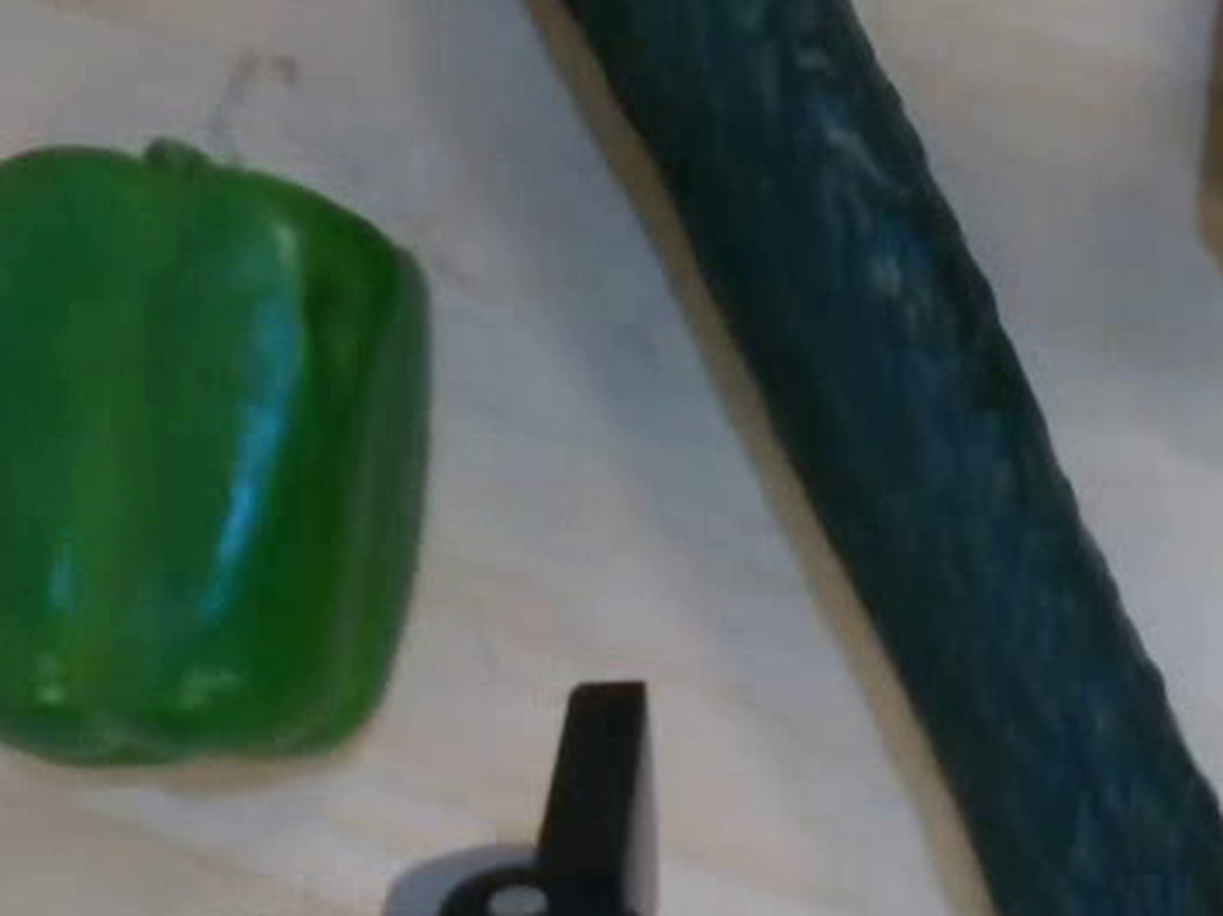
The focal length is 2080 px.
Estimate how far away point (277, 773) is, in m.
0.335
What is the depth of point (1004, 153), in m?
0.343
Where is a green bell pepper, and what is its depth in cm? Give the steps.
Pixel: (170, 380)
Endpoints: (167, 146), (167, 759)
Size in pixels = 759 − 146 = 613 px
Actual size ≈ 8.6 cm
Distance = focal length × actual size ÷ size in pixels = 2080 × 8.6 ÷ 613 = 29.2 cm
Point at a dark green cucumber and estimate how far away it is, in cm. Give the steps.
Pixel: (721, 25)
Endpoints: (777, 429), (999, 326)
Size in pixels = √((999 − 777)² + (429 − 326)²) = 245 px
Actual size ≈ 3.6 cm
Distance = focal length × actual size ÷ size in pixels = 2080 × 3.6 ÷ 245 = 30.6 cm
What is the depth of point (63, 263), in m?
0.288
